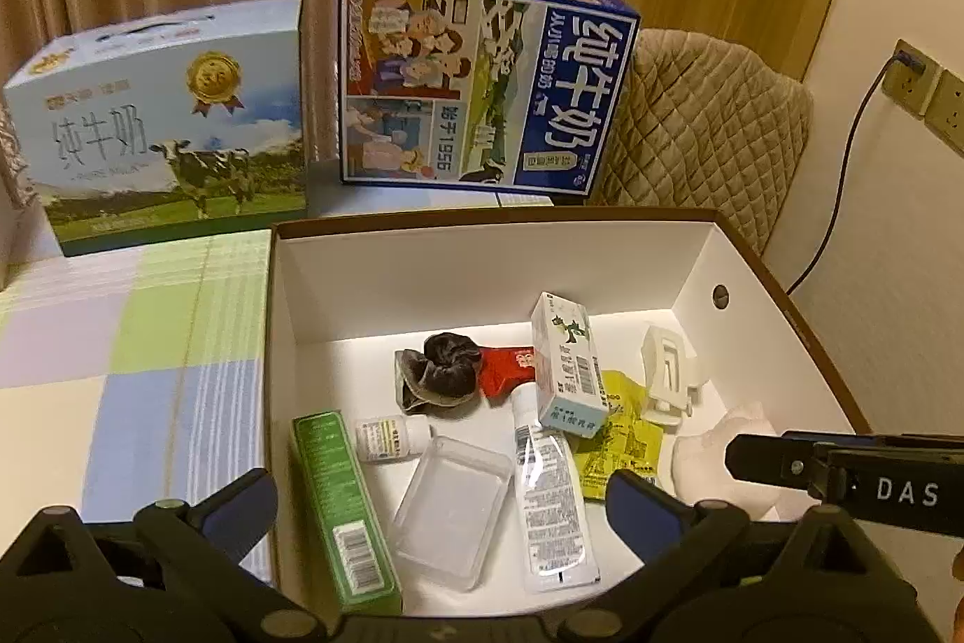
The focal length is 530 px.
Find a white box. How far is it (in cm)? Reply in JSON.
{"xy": [566, 369], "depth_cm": 33.0}
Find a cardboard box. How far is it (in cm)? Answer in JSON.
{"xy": [162, 126], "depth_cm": 37.1}
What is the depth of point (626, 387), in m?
0.375
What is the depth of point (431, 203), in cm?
53.3
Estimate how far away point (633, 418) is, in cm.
36.3
